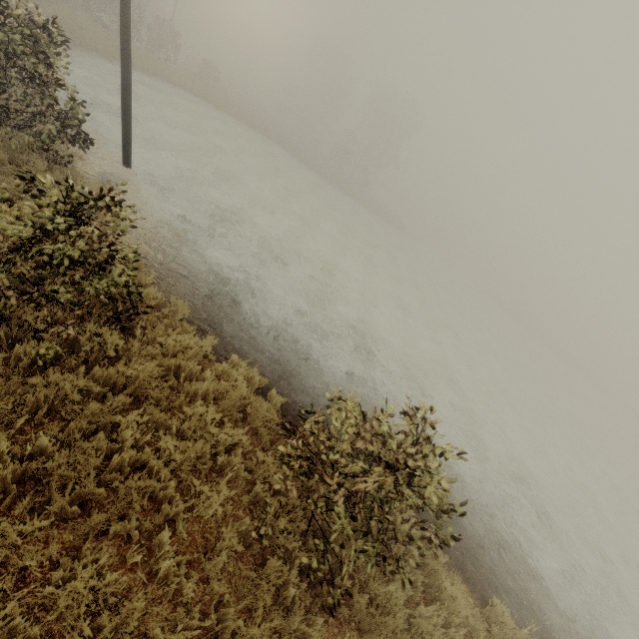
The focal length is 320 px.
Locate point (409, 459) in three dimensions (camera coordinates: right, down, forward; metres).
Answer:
(1.06, 1.64, 3.74)

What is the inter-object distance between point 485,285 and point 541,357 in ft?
114

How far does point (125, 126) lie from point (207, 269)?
5289 millimetres

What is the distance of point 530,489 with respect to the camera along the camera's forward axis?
35.3 feet

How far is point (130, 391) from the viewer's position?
15.3 feet

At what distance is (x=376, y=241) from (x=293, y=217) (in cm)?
1317

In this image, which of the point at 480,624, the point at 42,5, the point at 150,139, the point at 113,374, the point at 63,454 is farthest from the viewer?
the point at 42,5

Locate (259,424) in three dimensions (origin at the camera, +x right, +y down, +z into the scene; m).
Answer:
(-1.01, 1.75, 5.32)

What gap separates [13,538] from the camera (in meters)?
2.79

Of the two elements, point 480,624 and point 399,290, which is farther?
point 399,290

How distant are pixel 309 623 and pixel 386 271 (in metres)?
21.2

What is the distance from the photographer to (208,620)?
3332 millimetres

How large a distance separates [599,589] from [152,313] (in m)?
13.4

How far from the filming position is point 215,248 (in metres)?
10.0

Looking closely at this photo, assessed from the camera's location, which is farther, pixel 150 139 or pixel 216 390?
pixel 150 139

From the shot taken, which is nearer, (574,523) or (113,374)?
(113,374)

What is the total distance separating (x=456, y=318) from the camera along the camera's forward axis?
2598 cm

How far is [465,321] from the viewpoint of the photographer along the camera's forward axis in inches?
1064

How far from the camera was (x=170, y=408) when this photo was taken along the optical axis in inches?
198

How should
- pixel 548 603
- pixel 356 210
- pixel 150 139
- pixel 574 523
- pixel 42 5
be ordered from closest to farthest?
pixel 548 603 < pixel 574 523 < pixel 150 139 < pixel 42 5 < pixel 356 210
